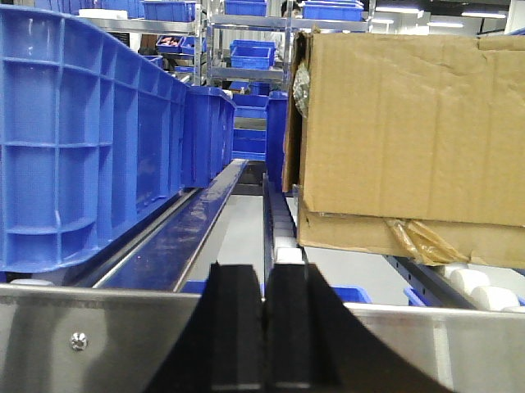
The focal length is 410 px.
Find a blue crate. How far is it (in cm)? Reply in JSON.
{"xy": [91, 139], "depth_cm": 29.0}
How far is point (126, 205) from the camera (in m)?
0.365
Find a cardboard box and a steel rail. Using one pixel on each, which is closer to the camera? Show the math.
Cardboard box: at (411, 130), depth ≈ 35.0 cm
Steel rail: at (91, 336), depth ≈ 21.2 cm
Depths: 21.2 < 35.0
Closer to the camera: steel rail
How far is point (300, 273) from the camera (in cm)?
10.5
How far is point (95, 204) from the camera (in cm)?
29.7
